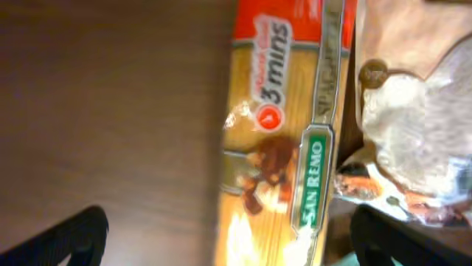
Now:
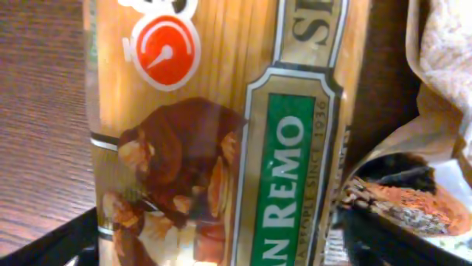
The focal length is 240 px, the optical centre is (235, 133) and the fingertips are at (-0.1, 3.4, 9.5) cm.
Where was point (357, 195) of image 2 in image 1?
[340, 183]
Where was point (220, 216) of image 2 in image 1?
[290, 182]
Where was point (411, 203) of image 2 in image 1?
[362, 185]
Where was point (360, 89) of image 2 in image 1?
[341, 132]
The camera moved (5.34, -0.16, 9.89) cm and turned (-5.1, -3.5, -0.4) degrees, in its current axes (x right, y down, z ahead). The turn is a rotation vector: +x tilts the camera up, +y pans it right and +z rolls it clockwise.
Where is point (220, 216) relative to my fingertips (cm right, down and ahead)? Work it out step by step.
Match in image 1: (290, 182)
Lens distortion: small
With the camera's turn undone = (290, 182) rotated by (5.1, 3.5, 0.4) degrees = (305, 161)
Disparity in x = 305 - 220 = 85 px
Pixels from centre = 305 - 235 = 70 px
Depth = (focal length · move right - pixels from centre · move ahead) / disparity = (240 · 5.34 - 70 · 9.89) / 85 = (1281.6 - 692.3) / 85 = 589.3 / 85 = 6.9 cm
Right of the camera = (x - centre x) · depth / focal length = (220 - 235) · 6.9 / 240 = -0.4 cm
Down from the camera = (y - centre y) · depth / focal length = (216 - 133) · 6.9 / 240 = 2.4 cm
From the fingertips = (right, down, depth) - fingertips = (-0.4, 2.4, 6.9) - (-0.1, 3.4, 9.5) = (-0.3, -1.0, -2.6) cm
Between the fingers? no
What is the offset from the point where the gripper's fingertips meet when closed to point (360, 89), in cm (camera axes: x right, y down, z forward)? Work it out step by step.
Match in image 1: (341, 132)
Lens distortion: small
With the camera's turn undone = (341, 132) rotated by (5.1, 3.5, 0.4) degrees = (360, 111)
Disparity in y = 111 - 89 = 22 px
Pixels from centre = 111 - 133 = -22 px
Depth = (focal length · move down - pixels from centre · move ahead) / disparity = (240 · (-0.16) - (-22) · 9.89) / 22 = (-38.4 - (-217.58)) / 22 = 179.18 / 22 = 8.1 cm
Right of the camera = (x - centre x) · depth / focal length = (360 - 235) · 8.1 / 240 = 4.2 cm
Down from the camera = (y - centre y) · depth / focal length = (89 - 133) · 8.1 / 240 = -1.5 cm
From the fingertips = (right, down, depth) - fingertips = (4.2, -1.5, 8.1) - (-0.1, 3.4, 9.5) = (4.3, -4.9, -1.4) cm
Between the fingers? no
